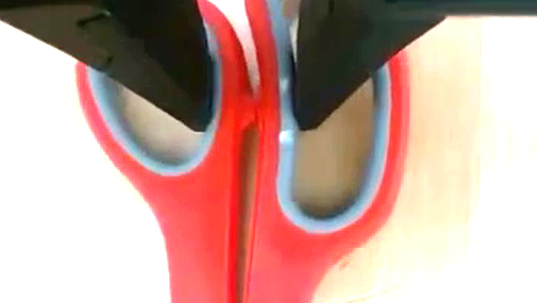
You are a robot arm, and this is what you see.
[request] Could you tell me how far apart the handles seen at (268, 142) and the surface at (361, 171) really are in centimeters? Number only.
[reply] 2.2
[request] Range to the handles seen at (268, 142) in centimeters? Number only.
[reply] 9.9
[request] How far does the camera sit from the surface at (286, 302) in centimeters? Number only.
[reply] 9.3
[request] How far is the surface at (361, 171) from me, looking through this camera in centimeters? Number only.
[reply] 10.4
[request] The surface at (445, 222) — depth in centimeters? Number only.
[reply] 10.0
